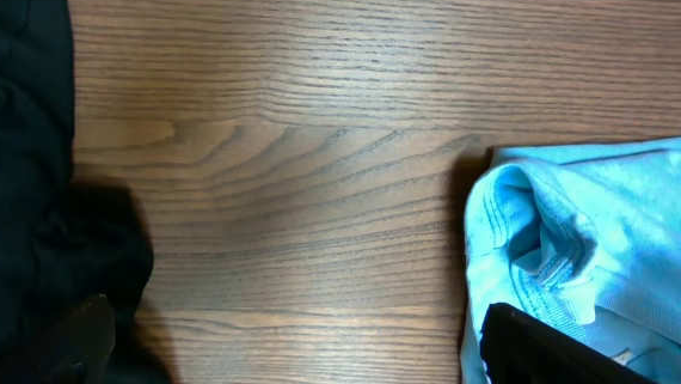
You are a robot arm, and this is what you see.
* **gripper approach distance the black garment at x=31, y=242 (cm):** 9.8
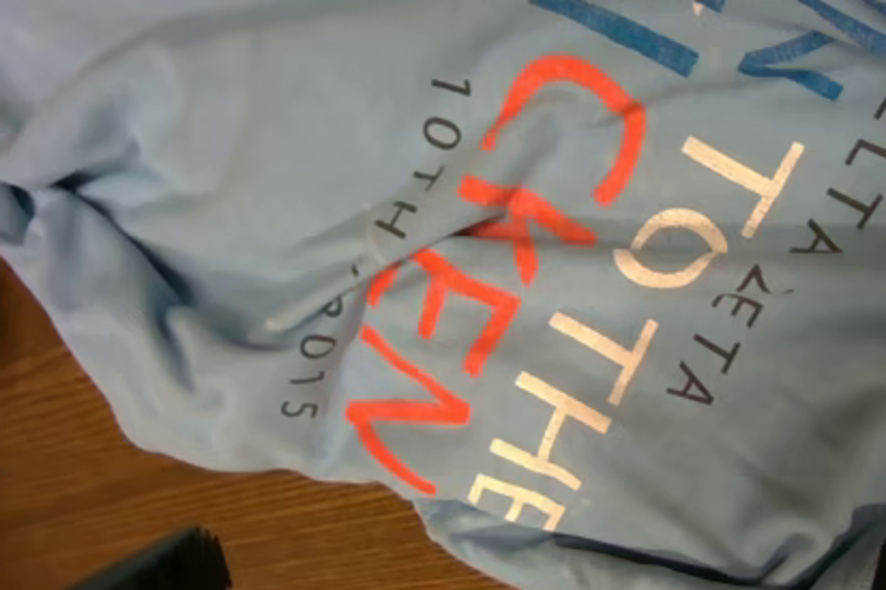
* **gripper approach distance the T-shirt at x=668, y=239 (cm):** 14.2
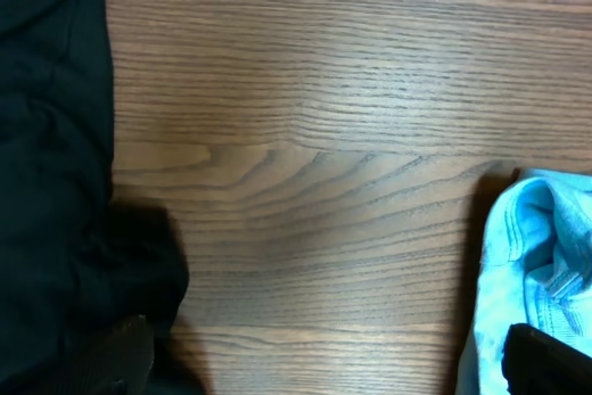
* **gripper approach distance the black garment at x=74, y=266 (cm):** 9.8
